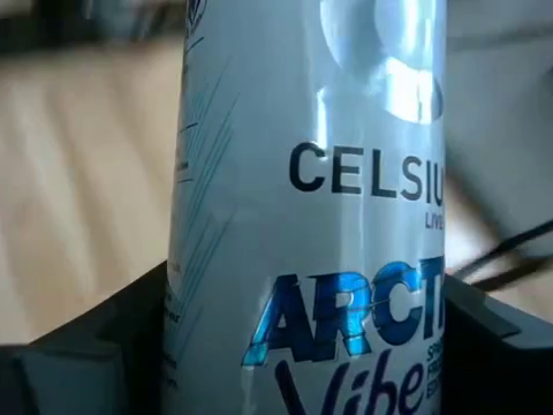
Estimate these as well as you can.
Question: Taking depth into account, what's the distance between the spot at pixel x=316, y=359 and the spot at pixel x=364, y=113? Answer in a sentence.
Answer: The distance separating the spot at pixel x=316, y=359 and the spot at pixel x=364, y=113 is roughly 0.044 metres.

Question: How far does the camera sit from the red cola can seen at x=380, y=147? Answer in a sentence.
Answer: I can't answer that: there isn't a red cola can in the photo.

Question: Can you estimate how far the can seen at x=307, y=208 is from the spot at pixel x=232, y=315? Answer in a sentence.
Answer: Going straight from the spot at pixel x=232, y=315 to the can seen at x=307, y=208 covers 0.022 metres.

